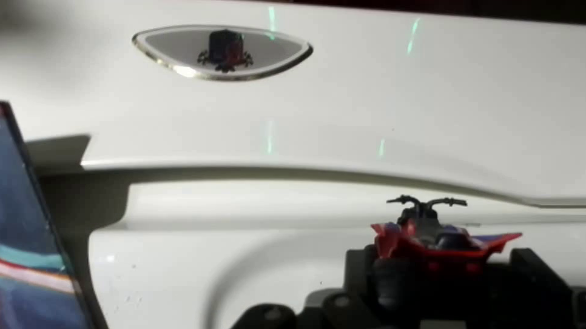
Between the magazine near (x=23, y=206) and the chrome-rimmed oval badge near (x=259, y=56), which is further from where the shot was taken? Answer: chrome-rimmed oval badge
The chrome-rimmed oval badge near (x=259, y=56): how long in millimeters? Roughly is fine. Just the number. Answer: 90
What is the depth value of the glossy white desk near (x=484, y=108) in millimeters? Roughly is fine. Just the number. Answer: 260
